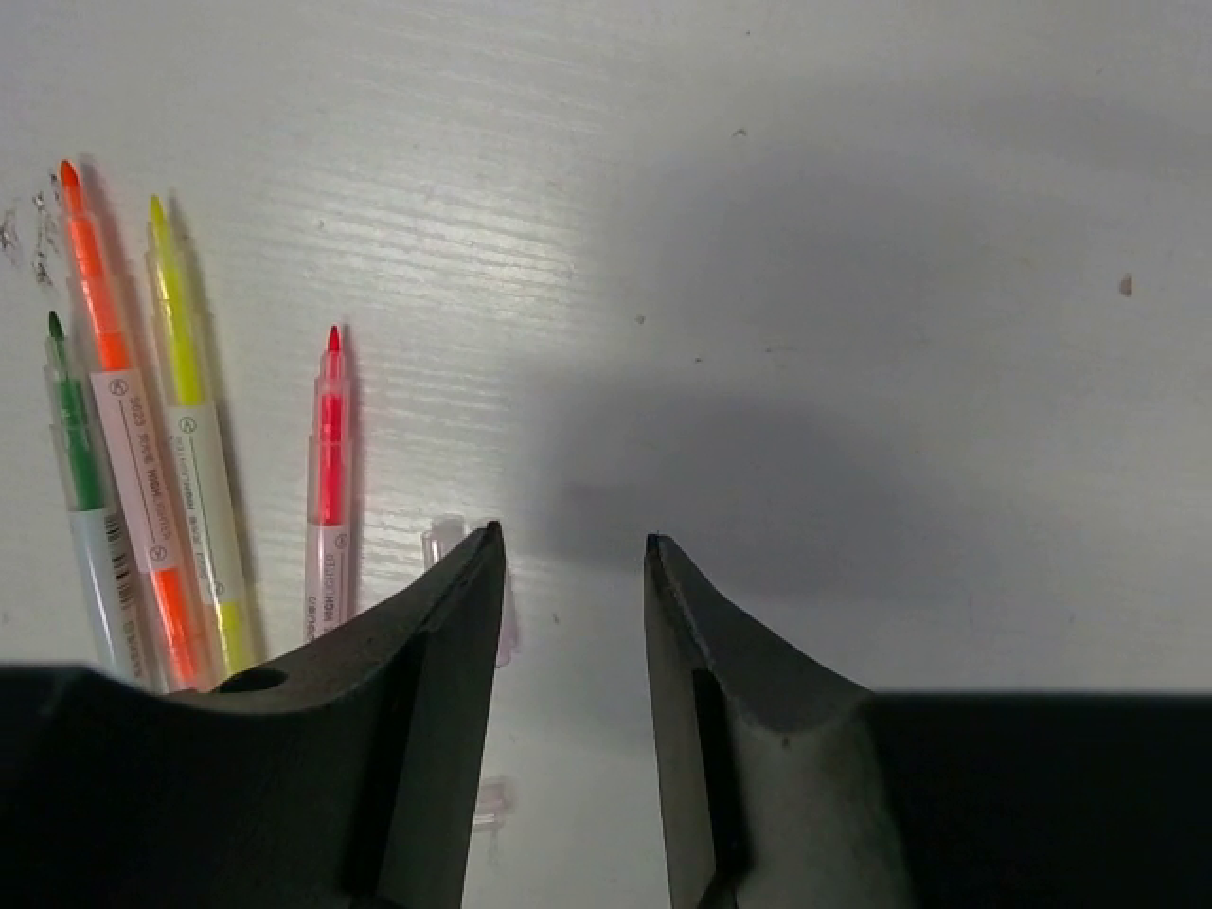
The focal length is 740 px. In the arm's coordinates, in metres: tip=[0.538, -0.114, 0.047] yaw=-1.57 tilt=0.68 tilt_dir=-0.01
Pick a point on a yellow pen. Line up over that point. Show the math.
Yellow pen: at (196, 444)
Where the gripper would land: (579, 508)
Offset right in the image ≈ -0.089 m
Offset up in the image ≈ 0.016 m
Image right, in the arm's axes = (cos(yaw), sin(yaw)) = (cos(-1.57), sin(-1.57)) = (0.001, -1.000)
Image up, in the arm's axes = (-sin(yaw), cos(yaw)) = (1.000, 0.001)
Move = offset right × image right + offset up × image up = -0.089 × (0.001, -1.000) + 0.016 × (1.000, 0.001) = (0.016, 0.089) m
Goal = tip + move = (0.538, -0.114) + (0.016, 0.089) = (0.554, -0.025) m
Distance to move = √(0.016² + 0.089²) = 0.090 m
Lined up to begin with (within 0.02 m)? 0.090 ≥ 0.02, so no
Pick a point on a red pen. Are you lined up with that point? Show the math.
Red pen: at (326, 605)
Where the gripper would land: (579, 508)
Offset right in the image ≈ -0.061 m
Offset up in the image ≈ -0.024 m
Image right, in the arm's axes = (cos(yaw), sin(yaw)) = (cos(-1.57), sin(-1.57)) = (0.001, -1.000)
Image up, in the arm's axes = (-sin(yaw), cos(yaw)) = (1.000, 0.001)
Move = offset right × image right + offset up × image up = -0.061 × (0.001, -1.000) + (-0.024) × (1.000, 0.001) = (-0.024, 0.061) m
Goal = tip + move = (0.538, -0.114) + (-0.024, 0.061) = (0.514, -0.053) m
Distance to move = √((-0.024)² + 0.061²) = 0.066 m
Lined up (within 0.02 m)? 0.066 ≥ 0.02, so no
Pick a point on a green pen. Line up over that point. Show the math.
Green pen: at (99, 534)
Where the gripper would land: (579, 508)
Offset right in the image ≈ -0.116 m
Offset up in the image ≈ -0.008 m
Image right, in the arm's axes = (cos(yaw), sin(yaw)) = (cos(-1.57), sin(-1.57)) = (0.001, -1.000)
Image up, in the arm's axes = (-sin(yaw), cos(yaw)) = (1.000, 0.001)
Move = offset right × image right + offset up × image up = -0.116 × (0.001, -1.000) + (-0.008) × (1.000, 0.001) = (-0.008, 0.116) m
Goal = tip + move = (0.538, -0.114) + (-0.008, 0.116) = (0.530, 0.002) m
Distance to move = √((-0.008)² + 0.116²) = 0.116 m
Lined up to begin with (within 0.02 m)? 0.116 ≥ 0.02, so no
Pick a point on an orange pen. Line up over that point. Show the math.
Orange pen: at (124, 406)
Where the gripper would land: (579, 508)
Offset right in the image ≈ -0.105 m
Offset up in the image ≈ 0.024 m
Image right, in the arm's axes = (cos(yaw), sin(yaw)) = (cos(-1.57), sin(-1.57)) = (0.001, -1.000)
Image up, in the arm's axes = (-sin(yaw), cos(yaw)) = (1.000, 0.001)
Move = offset right × image right + offset up × image up = -0.105 × (0.001, -1.000) + 0.024 × (1.000, 0.001) = (0.024, 0.105) m
Goal = tip + move = (0.538, -0.114) + (0.024, 0.105) = (0.562, -0.009) m
Distance to move = √(0.024² + 0.105²) = 0.108 m
Lined up to begin with (within 0.02 m)? 0.108 ≥ 0.02, so no
